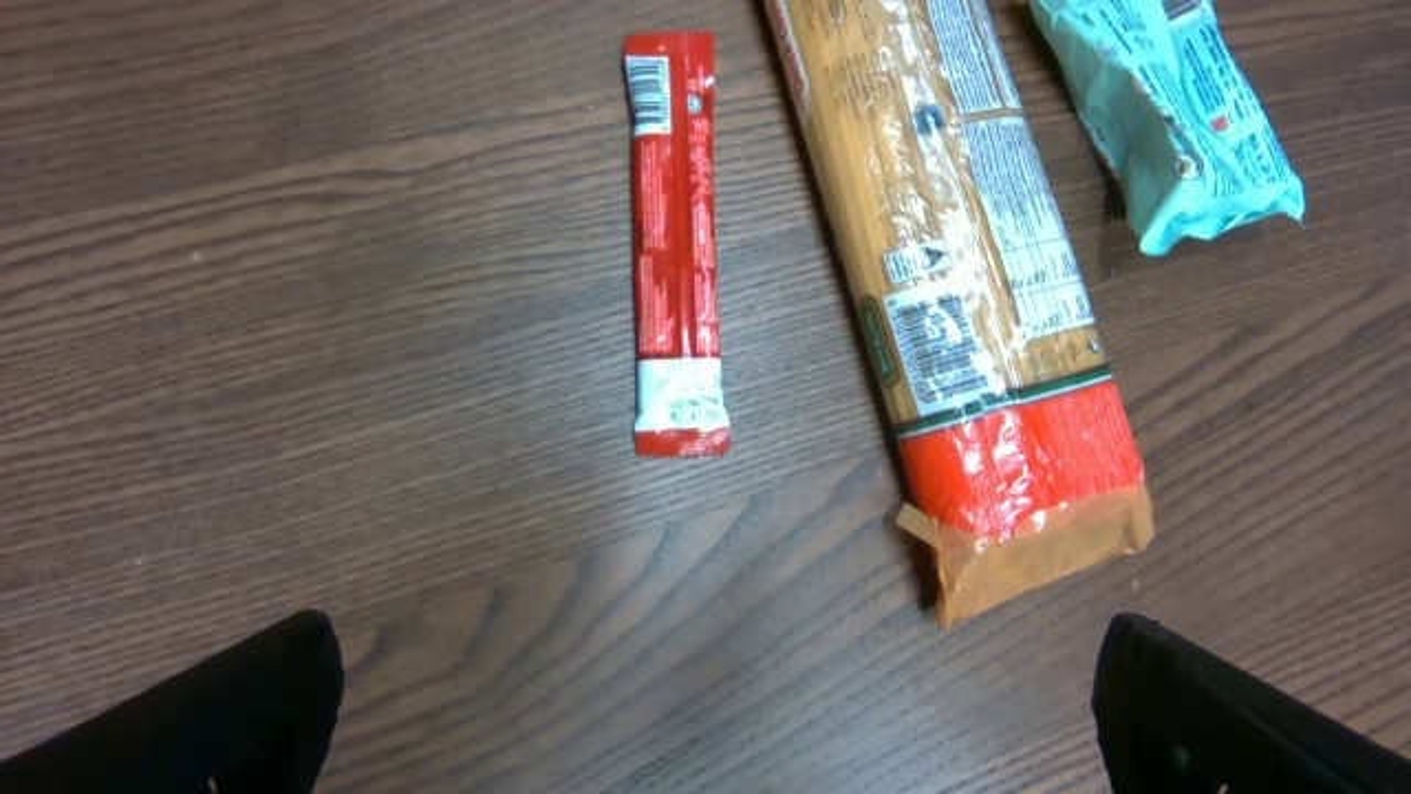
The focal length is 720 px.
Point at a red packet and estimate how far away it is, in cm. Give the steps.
Pixel: (684, 422)
Edges: (637, 245), (716, 243)
Size in pixels = √((716 - 637)² + (245 - 243)²) = 79 px
Real size ≈ 2.8 cm
Distance from the camera = focal length × real size / size in pixels = 720 × 2.8 / 79 = 25.5 cm
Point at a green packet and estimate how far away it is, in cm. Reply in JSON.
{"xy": [1162, 95], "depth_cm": 26.8}
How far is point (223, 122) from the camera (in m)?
0.245
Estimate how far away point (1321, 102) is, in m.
0.318
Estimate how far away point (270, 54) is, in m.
0.250
